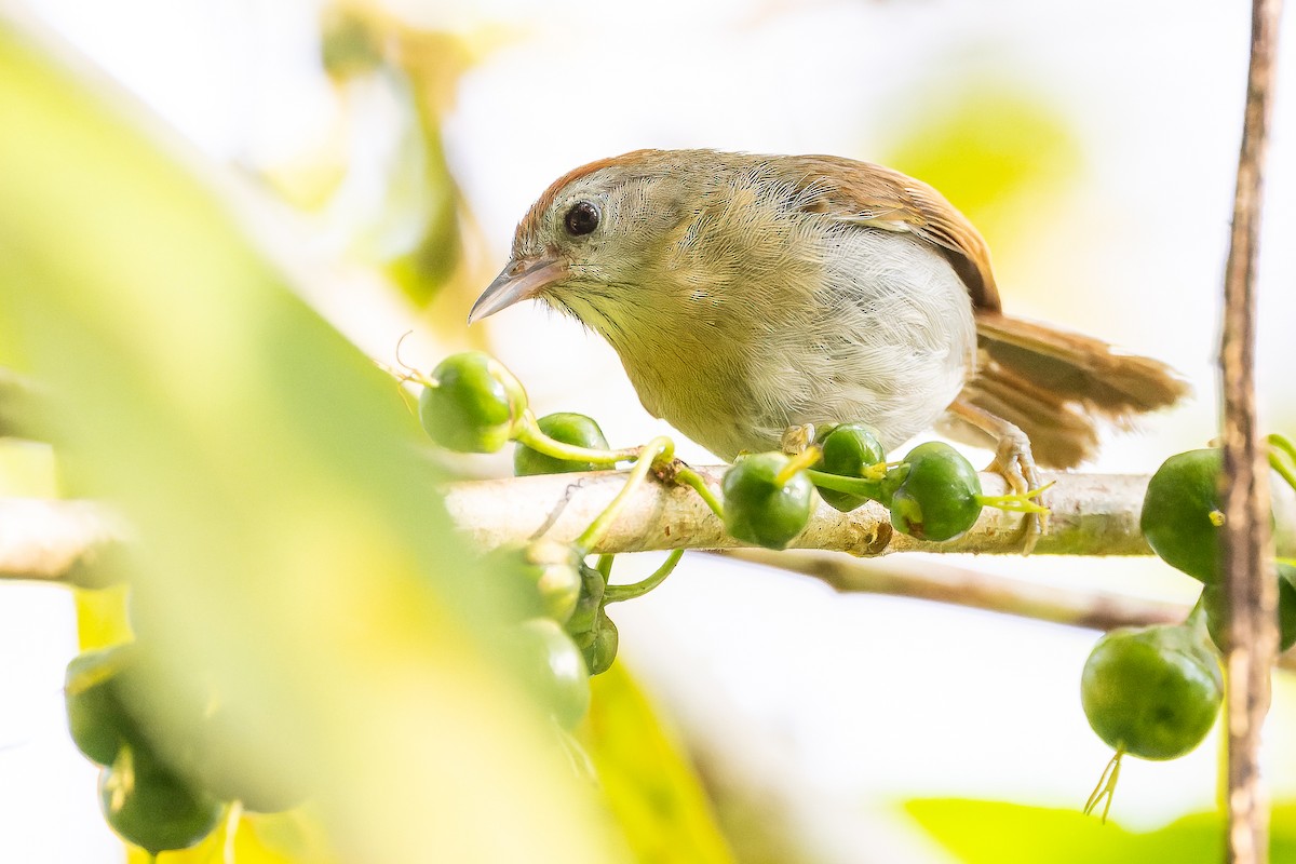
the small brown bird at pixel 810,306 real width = 0.05 m
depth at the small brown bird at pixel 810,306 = 0.26 m
